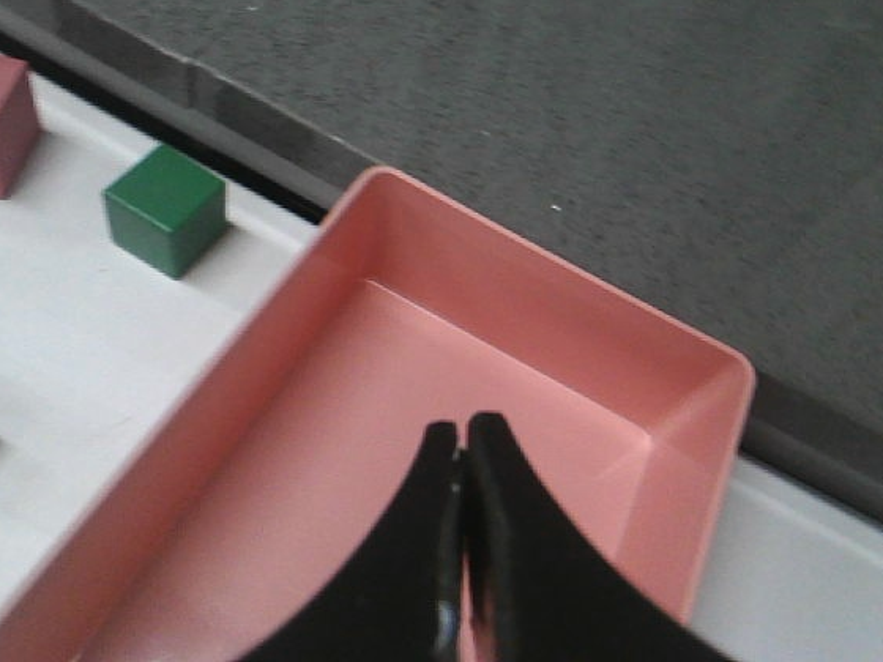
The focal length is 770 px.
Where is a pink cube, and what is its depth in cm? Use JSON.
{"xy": [0, 126], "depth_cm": 44.9}
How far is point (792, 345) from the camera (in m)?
0.44
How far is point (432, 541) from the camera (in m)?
0.08
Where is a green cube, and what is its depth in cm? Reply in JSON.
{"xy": [166, 205], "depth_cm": 44.5}
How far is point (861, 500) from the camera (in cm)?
49.3
